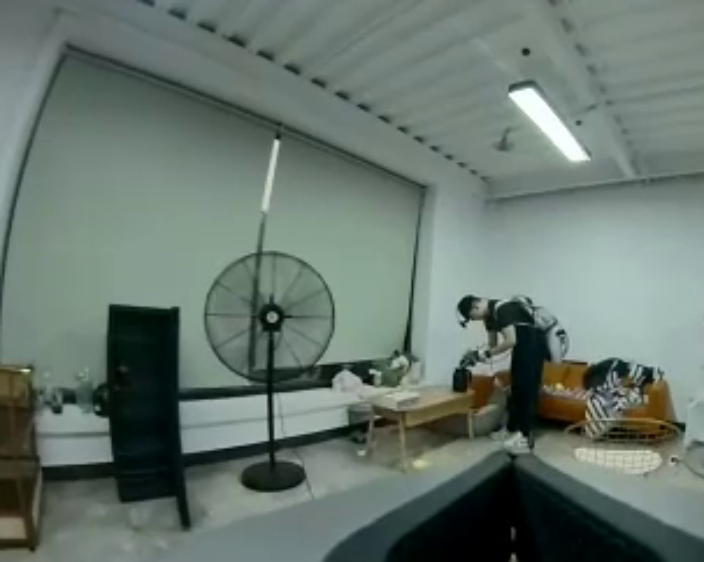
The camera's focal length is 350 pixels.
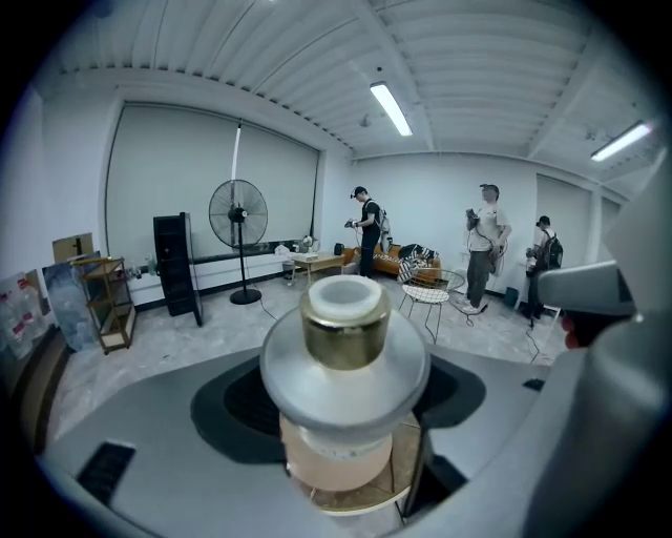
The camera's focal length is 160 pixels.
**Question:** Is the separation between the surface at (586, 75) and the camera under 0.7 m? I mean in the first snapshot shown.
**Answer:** No

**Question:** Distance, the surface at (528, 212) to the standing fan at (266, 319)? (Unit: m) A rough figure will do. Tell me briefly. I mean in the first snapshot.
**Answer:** About 3.2 m.

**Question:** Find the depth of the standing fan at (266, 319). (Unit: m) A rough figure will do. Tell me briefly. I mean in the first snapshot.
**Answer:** Close to 2.2 m.

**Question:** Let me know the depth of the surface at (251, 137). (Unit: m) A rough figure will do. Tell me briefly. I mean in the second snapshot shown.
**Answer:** Its depth is about 1.8 m.

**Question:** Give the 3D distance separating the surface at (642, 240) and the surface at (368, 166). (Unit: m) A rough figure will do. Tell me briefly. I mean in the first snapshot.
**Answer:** About 2.9 m.

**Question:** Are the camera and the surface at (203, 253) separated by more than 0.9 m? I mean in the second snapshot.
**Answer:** Yes

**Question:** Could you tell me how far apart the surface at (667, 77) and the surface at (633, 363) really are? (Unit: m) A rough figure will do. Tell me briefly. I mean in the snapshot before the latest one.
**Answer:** approx 2.5 m

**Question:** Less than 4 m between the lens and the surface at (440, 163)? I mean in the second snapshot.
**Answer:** Yes

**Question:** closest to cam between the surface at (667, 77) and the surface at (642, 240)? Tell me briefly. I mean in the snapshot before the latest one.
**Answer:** the surface at (667, 77)

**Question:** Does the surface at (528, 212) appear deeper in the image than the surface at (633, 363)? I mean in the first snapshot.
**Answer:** Yes

